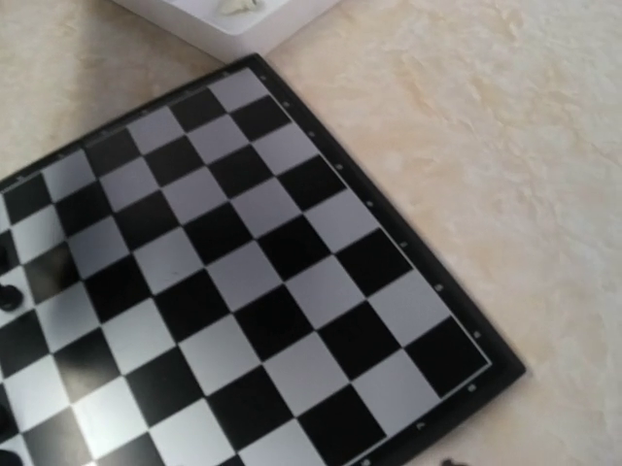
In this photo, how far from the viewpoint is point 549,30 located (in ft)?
1.269

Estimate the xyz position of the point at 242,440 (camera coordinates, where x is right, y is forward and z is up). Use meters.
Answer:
(-0.030, 0.222, -0.097)

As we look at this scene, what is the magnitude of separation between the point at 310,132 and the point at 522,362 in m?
0.185

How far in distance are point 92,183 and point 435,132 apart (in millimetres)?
230

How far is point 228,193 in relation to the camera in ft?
0.954

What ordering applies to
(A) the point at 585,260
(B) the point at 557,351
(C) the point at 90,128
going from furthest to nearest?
(C) the point at 90,128 → (A) the point at 585,260 → (B) the point at 557,351

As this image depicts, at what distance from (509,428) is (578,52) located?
1.029ft

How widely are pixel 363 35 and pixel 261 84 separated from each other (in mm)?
108

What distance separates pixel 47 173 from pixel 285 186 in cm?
16.1

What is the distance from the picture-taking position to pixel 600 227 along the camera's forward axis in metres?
0.290

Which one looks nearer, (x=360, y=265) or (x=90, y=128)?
(x=360, y=265)

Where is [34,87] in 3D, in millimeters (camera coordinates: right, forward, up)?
(-226, 373, 121)

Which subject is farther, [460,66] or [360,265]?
[460,66]

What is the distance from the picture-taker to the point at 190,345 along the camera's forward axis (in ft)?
0.807

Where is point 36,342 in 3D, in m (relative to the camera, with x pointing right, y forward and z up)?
(-0.147, 0.247, -0.059)

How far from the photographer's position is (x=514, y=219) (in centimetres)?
29.5

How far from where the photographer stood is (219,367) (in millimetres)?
240

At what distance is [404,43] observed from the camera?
1.242 feet

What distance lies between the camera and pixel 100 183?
29.9cm

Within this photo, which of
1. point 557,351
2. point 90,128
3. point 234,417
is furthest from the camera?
point 90,128

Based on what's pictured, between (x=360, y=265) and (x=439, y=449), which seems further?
(x=360, y=265)

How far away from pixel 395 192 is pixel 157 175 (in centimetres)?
14.8

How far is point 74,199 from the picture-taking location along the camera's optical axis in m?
0.294
